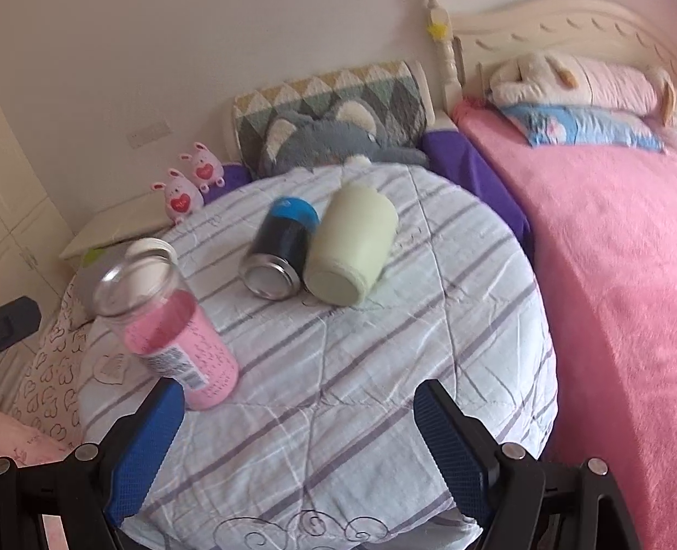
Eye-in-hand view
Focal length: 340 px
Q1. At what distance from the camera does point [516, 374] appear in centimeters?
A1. 23.2 cm

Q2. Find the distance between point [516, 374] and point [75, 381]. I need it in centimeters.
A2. 127.7 cm

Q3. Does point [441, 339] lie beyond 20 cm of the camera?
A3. yes

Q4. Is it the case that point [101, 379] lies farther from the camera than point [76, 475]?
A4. yes

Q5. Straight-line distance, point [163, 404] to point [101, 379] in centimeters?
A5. 30.7 cm

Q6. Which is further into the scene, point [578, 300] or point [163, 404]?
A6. point [578, 300]

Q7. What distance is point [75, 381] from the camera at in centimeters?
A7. 87.8 cm

